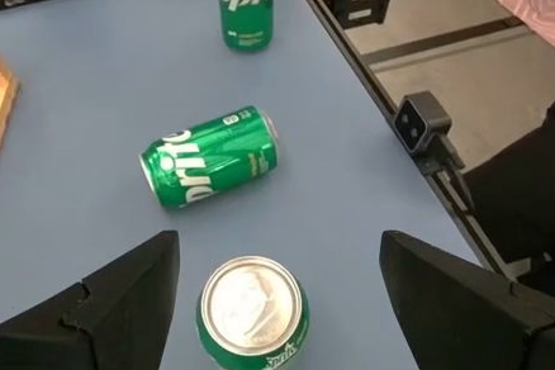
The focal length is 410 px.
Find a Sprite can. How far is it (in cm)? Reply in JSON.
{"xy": [254, 304], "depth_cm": 22.4}
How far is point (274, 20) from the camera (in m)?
0.58
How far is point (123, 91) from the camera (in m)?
0.51
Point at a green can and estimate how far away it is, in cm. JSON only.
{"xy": [208, 159], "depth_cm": 36.3}
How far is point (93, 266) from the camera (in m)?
0.37
